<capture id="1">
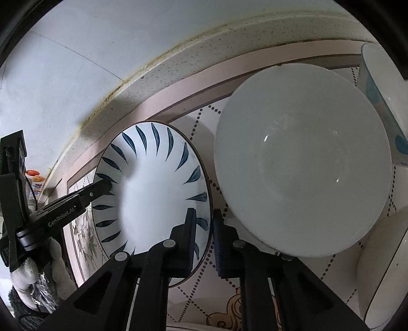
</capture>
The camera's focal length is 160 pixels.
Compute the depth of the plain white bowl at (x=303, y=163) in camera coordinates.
About 11.3 cm
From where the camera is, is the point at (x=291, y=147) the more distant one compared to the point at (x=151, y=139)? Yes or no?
No
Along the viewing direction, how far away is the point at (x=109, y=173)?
About 17.9 cm
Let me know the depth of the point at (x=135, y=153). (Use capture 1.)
About 16.8 cm
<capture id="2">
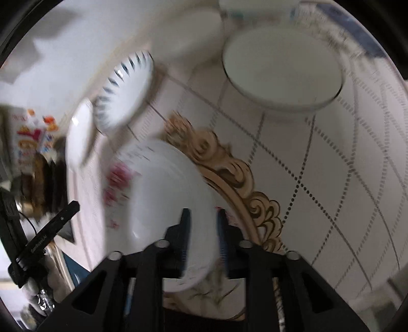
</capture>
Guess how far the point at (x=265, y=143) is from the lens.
About 17.6 cm
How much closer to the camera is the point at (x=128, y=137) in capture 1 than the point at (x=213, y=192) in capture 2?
4.3 cm
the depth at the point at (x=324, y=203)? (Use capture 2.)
About 14.2 cm
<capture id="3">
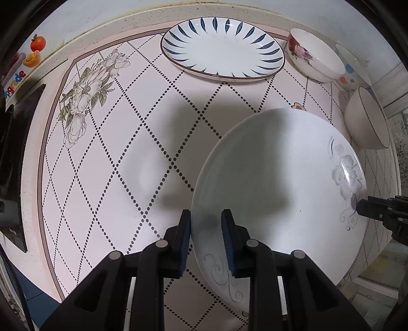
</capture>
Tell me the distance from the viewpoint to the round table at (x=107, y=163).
About 14.7 cm
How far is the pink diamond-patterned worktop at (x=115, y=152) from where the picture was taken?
About 14.9 cm
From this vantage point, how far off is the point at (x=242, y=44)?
About 18.2 cm
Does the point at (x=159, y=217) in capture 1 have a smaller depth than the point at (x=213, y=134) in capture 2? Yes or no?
Yes
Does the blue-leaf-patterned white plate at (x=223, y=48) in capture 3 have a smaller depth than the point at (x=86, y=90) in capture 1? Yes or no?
No
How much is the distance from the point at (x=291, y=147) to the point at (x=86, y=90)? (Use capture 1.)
About 25.3 cm
